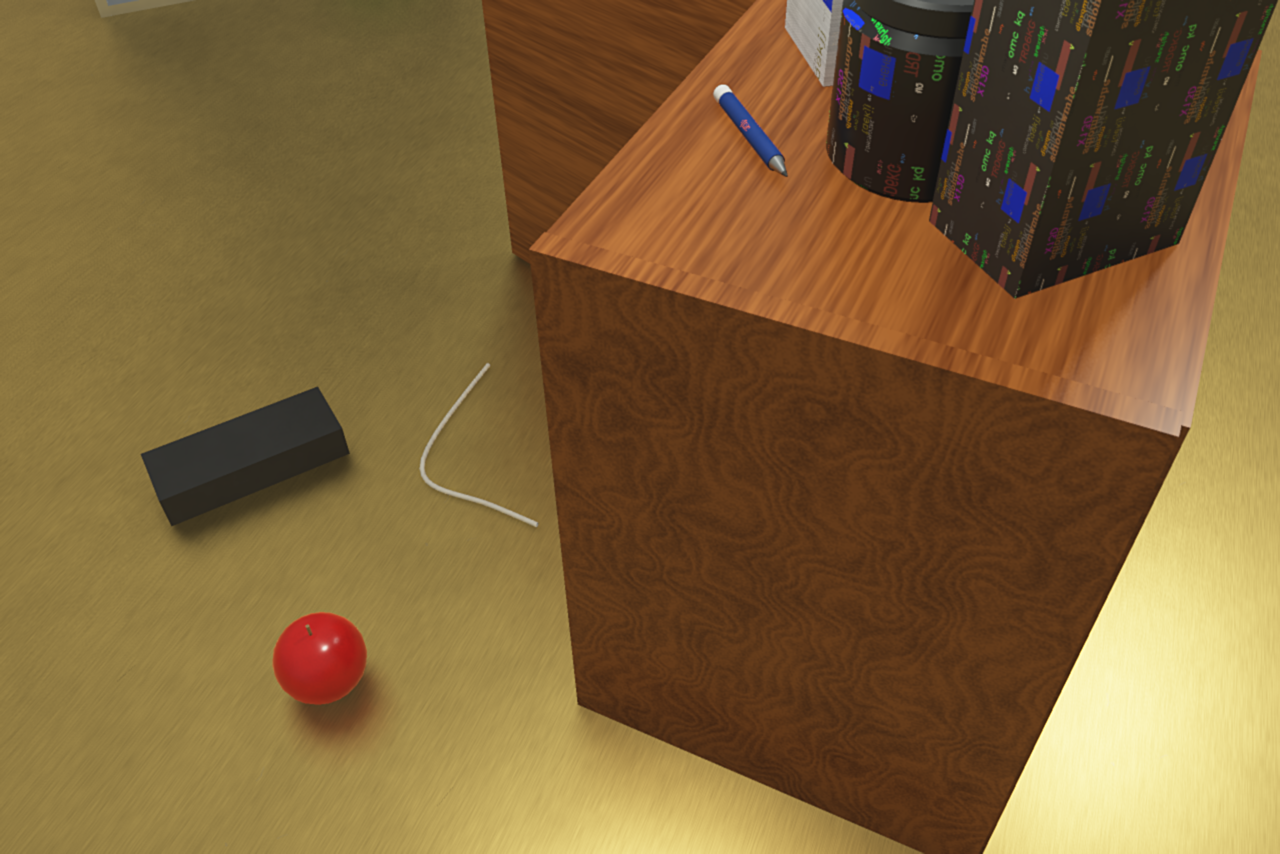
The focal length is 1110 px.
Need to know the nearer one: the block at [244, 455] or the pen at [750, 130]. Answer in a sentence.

The pen is in front.

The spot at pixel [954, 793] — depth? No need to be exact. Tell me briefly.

Depth: 0.66 m.

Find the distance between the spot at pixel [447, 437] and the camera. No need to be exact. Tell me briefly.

Depth: 0.99 m.

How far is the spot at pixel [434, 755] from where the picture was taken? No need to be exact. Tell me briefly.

Roughly 0.77 m from the viewpoint.

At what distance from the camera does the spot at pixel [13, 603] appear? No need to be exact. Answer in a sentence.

I'd say 0.87 m.

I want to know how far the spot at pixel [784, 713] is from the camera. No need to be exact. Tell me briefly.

Roughly 0.68 m.

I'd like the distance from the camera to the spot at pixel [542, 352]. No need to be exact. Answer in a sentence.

Its depth is about 0.56 m.

